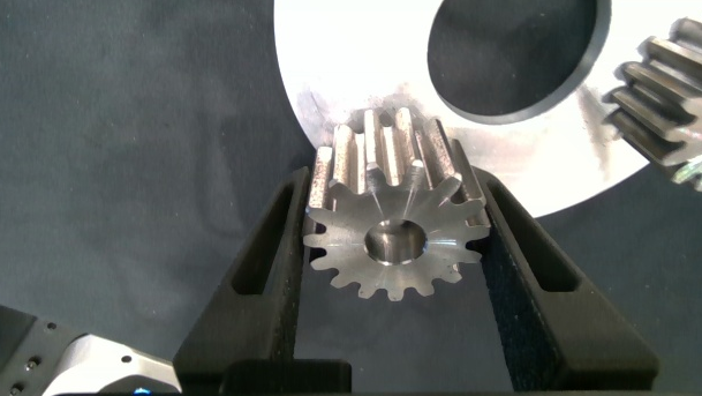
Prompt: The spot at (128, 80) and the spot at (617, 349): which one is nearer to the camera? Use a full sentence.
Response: Looking at the spot at (128, 80) and the spot at (617, 349), the camera sits closer to the spot at (617, 349).

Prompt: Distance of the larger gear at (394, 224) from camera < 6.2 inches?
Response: Yes.

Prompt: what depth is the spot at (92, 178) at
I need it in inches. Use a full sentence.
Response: The depth at the spot at (92, 178) is 5.8 inches.

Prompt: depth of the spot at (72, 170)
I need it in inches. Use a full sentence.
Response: Looking through the camera, the spot at (72, 170) is about 5.7 inches away.

